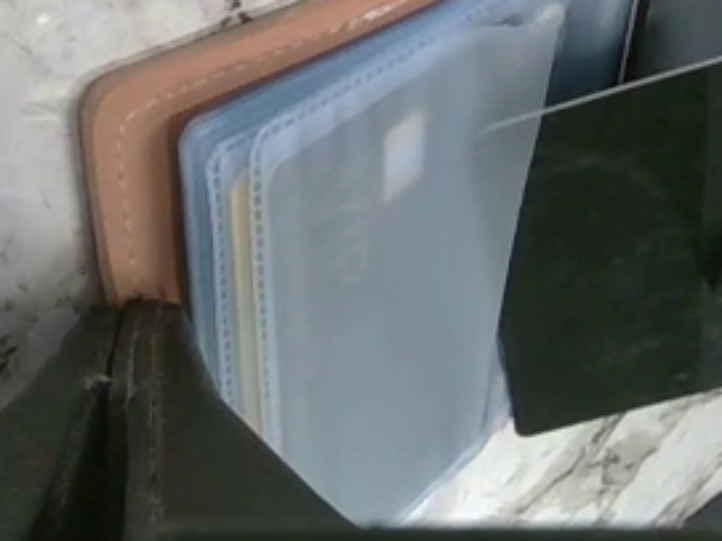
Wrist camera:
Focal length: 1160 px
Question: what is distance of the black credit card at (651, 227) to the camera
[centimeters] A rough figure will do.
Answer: approx. 20 centimetres

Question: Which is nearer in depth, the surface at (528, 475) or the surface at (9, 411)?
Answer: the surface at (9, 411)

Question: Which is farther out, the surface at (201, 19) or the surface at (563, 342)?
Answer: the surface at (563, 342)

